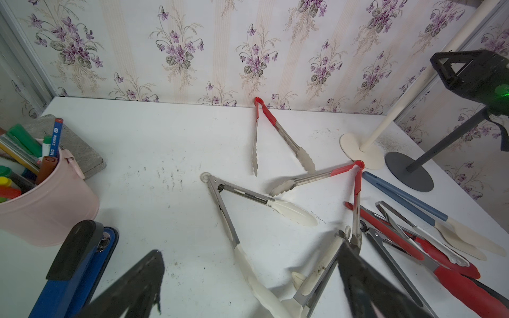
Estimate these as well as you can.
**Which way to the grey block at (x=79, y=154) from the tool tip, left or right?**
Easy: left.

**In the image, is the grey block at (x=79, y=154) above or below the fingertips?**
In the image, the grey block at (x=79, y=154) is above the fingertips.

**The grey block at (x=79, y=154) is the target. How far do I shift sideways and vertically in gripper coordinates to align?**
Move the gripper 30.9 cm to the left and 5.3 cm down.

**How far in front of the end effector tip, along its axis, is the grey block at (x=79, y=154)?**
22.7 cm in the pointing direction.

